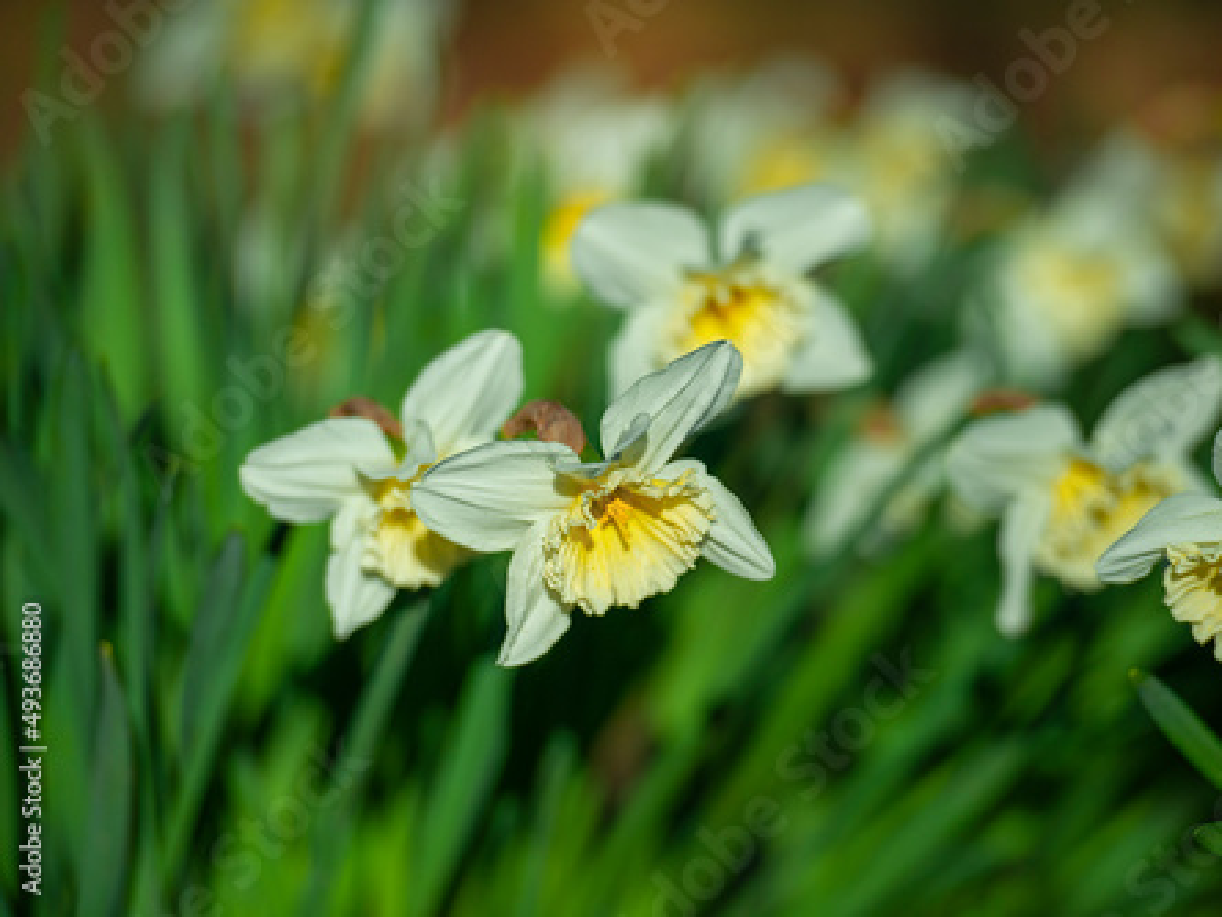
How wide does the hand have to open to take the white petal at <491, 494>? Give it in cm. 2.5 centimetres
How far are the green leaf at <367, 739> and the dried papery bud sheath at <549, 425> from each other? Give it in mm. 103 millimetres
